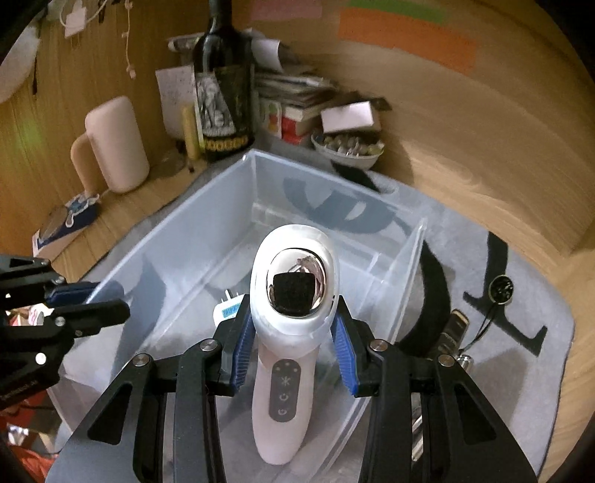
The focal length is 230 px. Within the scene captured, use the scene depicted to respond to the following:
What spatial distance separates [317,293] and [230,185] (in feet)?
0.437

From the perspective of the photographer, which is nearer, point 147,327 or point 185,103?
point 147,327

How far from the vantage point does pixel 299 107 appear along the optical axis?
0.874 feet

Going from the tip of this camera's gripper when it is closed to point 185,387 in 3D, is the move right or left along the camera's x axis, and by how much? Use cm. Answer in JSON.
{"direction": "left", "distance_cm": 3.3}

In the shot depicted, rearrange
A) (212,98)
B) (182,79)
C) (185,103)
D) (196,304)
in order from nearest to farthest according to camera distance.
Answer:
1. (196,304)
2. (212,98)
3. (182,79)
4. (185,103)

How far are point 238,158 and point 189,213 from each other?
0.157 meters

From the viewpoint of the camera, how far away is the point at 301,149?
0.969ft

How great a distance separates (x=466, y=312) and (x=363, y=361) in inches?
7.53

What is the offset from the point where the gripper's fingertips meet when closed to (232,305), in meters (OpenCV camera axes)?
(-0.038, 0.001, 0.011)

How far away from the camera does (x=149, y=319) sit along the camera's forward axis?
0.521 feet

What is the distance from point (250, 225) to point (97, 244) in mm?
222

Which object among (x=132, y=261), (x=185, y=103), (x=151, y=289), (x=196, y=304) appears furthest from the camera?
(x=185, y=103)

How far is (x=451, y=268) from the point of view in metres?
0.211

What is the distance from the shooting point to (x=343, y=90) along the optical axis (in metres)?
0.302

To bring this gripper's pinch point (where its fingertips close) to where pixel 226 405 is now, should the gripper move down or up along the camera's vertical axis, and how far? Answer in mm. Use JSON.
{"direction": "down", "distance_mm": 78}

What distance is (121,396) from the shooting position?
0.152ft

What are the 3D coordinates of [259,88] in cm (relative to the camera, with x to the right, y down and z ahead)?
(-4.2, -21.2, 25.5)

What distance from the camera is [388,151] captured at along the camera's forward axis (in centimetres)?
32.9

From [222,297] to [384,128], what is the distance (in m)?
0.333

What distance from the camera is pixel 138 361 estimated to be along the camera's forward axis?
0.061m

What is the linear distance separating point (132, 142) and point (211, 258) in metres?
0.242

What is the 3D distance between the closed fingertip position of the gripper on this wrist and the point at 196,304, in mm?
98

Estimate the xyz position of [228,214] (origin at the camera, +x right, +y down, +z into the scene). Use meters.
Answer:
(-0.057, -0.029, 0.202)

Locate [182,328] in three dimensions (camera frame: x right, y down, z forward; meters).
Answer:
(-0.090, 0.069, 0.167)

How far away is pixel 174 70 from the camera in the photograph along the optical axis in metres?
0.254

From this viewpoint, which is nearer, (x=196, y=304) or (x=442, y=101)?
(x=196, y=304)

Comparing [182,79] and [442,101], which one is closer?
[442,101]
